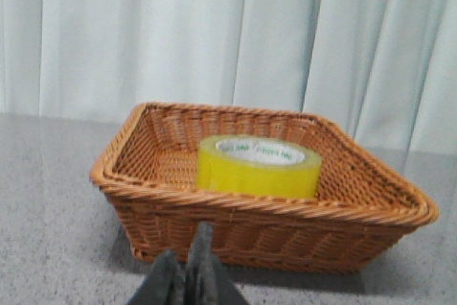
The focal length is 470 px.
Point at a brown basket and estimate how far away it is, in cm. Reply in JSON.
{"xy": [267, 226], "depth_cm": 31.1}
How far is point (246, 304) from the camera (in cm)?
9.2
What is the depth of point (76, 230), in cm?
38.7
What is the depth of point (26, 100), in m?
0.78
